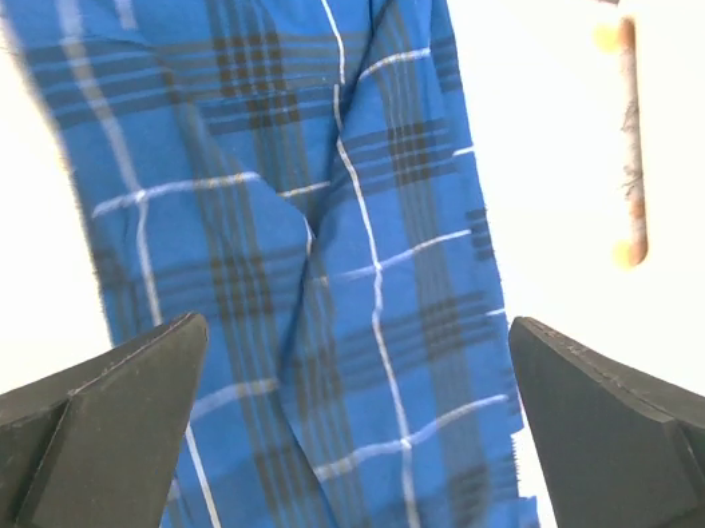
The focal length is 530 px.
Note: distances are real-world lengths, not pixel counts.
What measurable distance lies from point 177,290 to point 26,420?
23.4cm

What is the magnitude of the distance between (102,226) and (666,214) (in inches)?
17.31

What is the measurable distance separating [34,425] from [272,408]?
0.256m

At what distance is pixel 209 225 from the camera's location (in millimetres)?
308

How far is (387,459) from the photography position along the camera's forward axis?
13.63 inches

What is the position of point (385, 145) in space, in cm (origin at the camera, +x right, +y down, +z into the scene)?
(2.2, -7.9, 34.7)

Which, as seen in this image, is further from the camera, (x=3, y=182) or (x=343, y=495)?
(x=343, y=495)

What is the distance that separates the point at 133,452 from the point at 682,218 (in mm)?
464

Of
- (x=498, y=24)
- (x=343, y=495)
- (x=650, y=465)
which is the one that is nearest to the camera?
(x=650, y=465)

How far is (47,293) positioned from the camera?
0.291 m

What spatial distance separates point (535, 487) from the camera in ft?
1.377

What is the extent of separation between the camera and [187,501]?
0.299 metres

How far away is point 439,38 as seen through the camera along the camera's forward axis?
0.375 meters

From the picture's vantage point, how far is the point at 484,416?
38.2cm

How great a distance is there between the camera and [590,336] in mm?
465

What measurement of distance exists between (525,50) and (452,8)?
0.248ft

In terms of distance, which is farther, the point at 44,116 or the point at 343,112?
the point at 343,112

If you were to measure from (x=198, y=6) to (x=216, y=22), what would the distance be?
1.3cm

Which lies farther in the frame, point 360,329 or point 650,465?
point 360,329

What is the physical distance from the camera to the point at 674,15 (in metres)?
0.423

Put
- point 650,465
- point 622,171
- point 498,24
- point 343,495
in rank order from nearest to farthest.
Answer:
point 650,465, point 343,495, point 498,24, point 622,171

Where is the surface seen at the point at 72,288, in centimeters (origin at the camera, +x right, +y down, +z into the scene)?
(-15.7, 1.4, 29.6)

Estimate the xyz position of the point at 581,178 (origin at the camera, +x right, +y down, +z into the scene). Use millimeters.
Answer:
(204, -76, 462)
